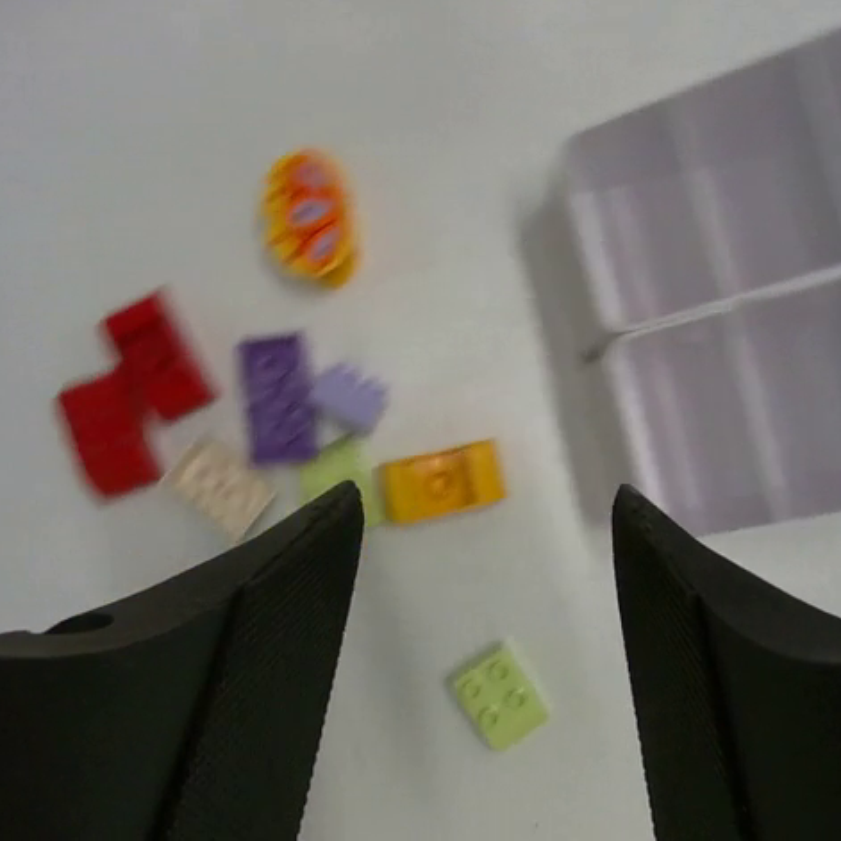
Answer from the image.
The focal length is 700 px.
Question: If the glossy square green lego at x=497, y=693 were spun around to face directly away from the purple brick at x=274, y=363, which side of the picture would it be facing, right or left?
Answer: Right.

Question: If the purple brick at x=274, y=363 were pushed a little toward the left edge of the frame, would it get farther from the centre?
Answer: Yes.

